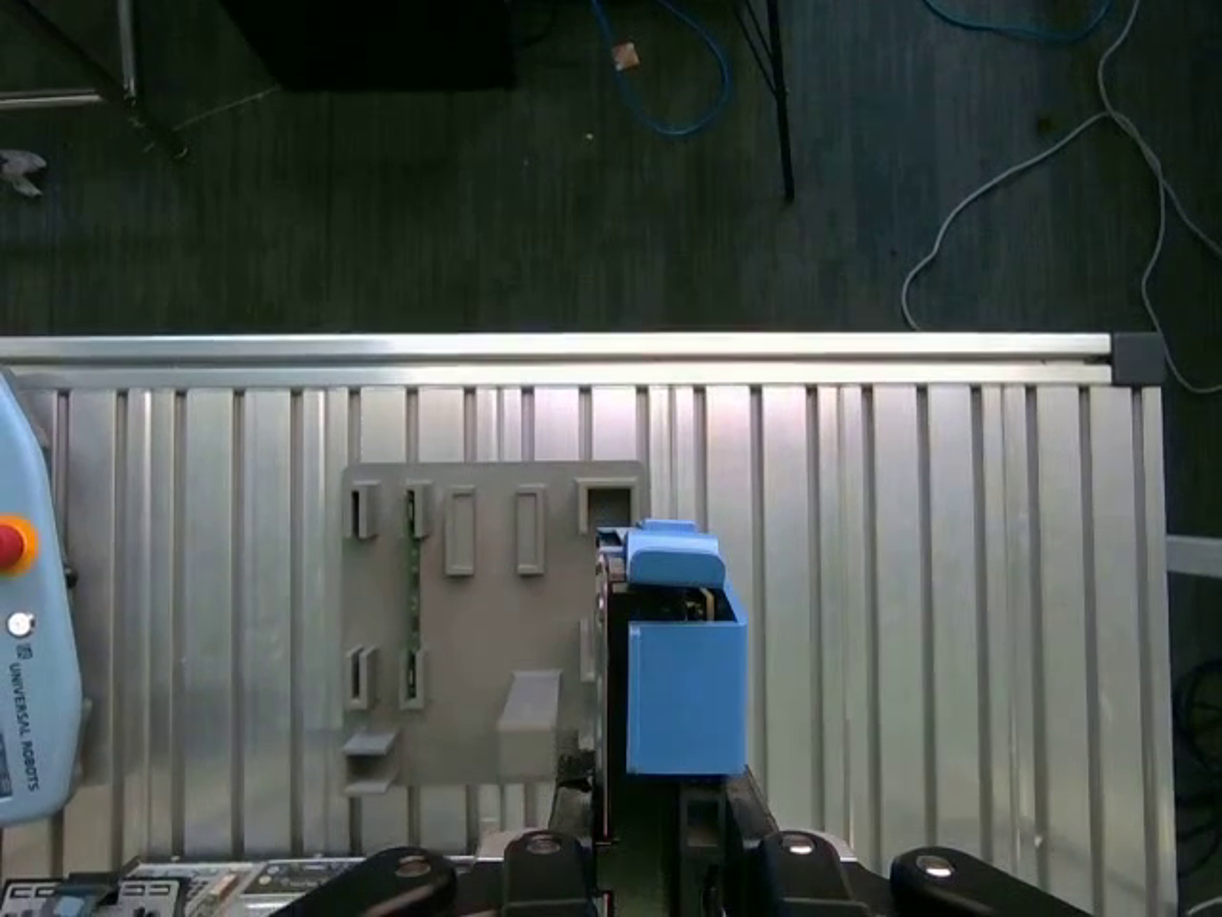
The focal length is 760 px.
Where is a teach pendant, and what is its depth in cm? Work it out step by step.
Location: (31, 648)
Edge pixels: (42, 451), (42, 818)
Apparent span = 818 - 451 = 367 px
Actual span ≈ 22.8 cm
Depth = focal length × actual span / apparent span = 760 × 22.8 / 367 = 47.2 cm
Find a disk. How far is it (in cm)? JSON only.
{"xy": [671, 660], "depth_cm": 11.9}
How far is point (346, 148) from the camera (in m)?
1.34
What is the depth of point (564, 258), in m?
1.35
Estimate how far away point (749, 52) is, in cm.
137.7
